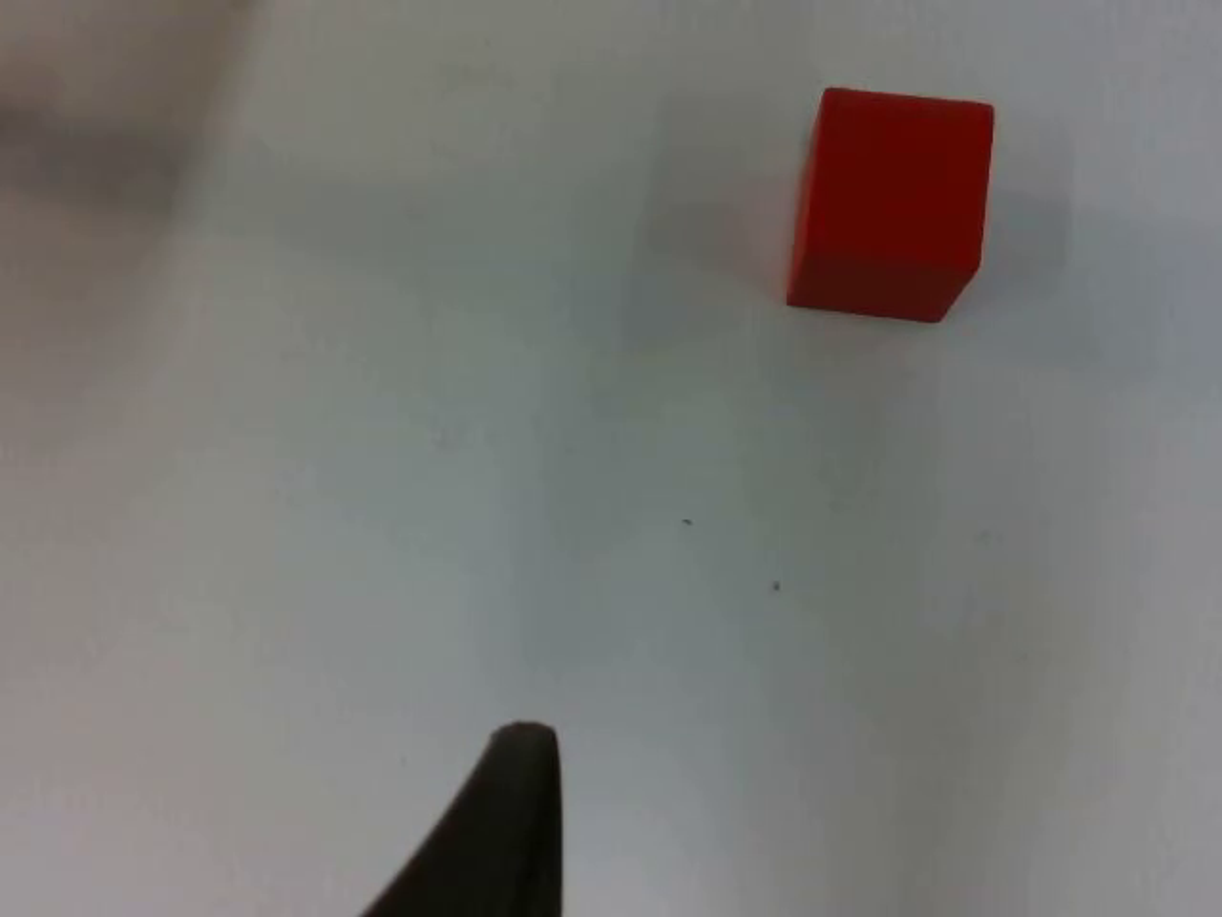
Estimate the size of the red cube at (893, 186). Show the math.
Actual span ≈ 6.6 cm
Opposite edges: (879, 316), (904, 96)
Span in pixels = √((904 - 879)² + (316 - 96)²) = 221 px
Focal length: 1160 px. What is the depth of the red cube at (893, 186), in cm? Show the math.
Depth = focal length × actual span / span in pixels = 1160 × 6.6 / 221 = 34.6 cm
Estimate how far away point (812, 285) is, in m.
0.36
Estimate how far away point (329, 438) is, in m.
0.38
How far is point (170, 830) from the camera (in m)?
0.35
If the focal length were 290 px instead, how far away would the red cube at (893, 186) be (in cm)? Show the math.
Depth = focal length × actual span / span in pixels = 290 × 6.6 / 221 = 8.7 cm
